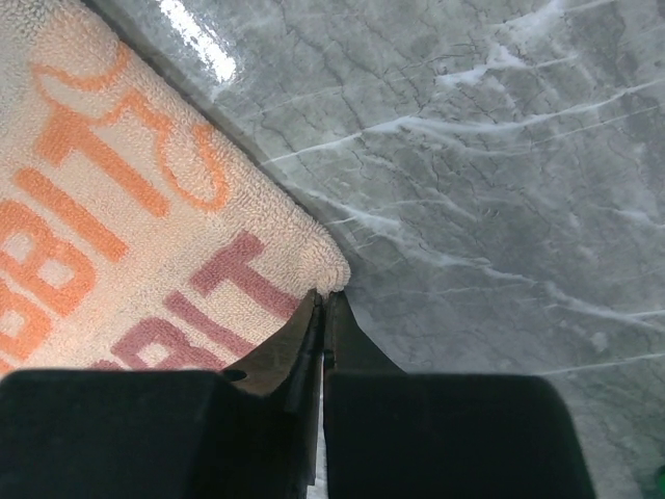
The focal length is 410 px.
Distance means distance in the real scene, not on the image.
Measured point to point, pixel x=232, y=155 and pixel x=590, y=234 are 114 millimetres apart.
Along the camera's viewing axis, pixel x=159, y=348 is 159 millimetres out.
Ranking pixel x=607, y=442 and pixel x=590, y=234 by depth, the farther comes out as pixel x=607, y=442.
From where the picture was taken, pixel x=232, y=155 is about 125 millimetres away.
